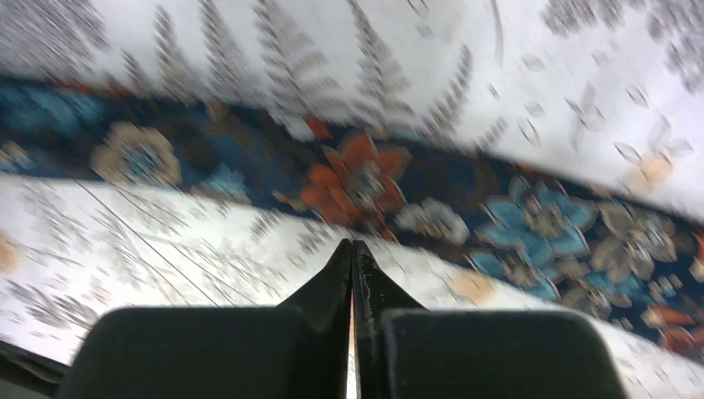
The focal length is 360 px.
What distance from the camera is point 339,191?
14.1 cm

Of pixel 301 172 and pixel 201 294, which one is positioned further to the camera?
pixel 201 294

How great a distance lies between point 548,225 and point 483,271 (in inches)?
1.24

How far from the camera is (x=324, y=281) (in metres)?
0.097

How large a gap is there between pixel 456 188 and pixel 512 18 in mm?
59

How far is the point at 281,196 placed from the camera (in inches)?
5.60

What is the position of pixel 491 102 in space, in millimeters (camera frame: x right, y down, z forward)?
(48, -35, 125)

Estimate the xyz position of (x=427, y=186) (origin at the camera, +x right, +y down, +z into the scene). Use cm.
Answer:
(2.8, -0.7, 13.7)

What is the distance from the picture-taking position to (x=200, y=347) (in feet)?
0.104

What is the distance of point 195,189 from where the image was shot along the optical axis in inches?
5.71

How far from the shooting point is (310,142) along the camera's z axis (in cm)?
13.5

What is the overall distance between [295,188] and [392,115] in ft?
0.151

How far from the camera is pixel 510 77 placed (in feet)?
0.397

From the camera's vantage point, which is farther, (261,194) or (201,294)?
(201,294)

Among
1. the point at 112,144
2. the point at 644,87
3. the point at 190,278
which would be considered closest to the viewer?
the point at 644,87

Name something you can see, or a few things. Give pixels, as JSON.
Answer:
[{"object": "floral tie", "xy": [357, 178]}]

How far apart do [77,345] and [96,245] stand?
0.231ft

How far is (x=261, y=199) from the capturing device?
0.471ft
